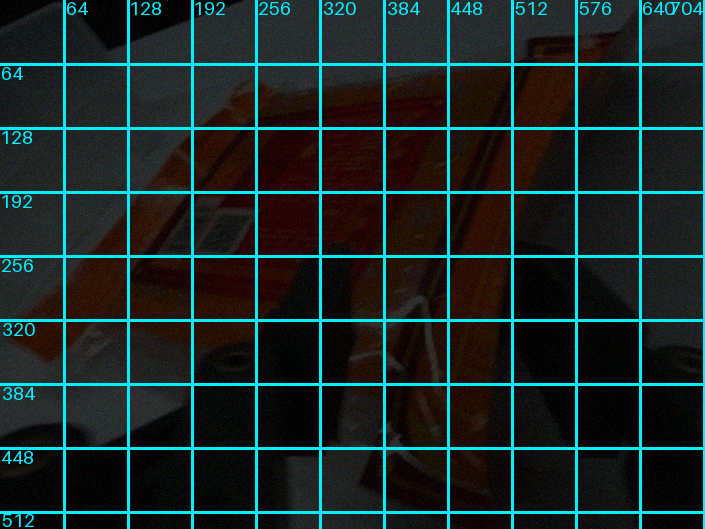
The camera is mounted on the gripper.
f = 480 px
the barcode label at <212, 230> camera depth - 20 centimetres
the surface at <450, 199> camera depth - 15 centimetres
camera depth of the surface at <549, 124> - 15 centimetres
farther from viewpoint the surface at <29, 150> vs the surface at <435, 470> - the surface at <29, 150>
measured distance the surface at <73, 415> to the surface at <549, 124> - 21 centimetres
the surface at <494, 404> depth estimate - 10 centimetres
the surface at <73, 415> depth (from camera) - 20 centimetres
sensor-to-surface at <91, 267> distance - 22 centimetres
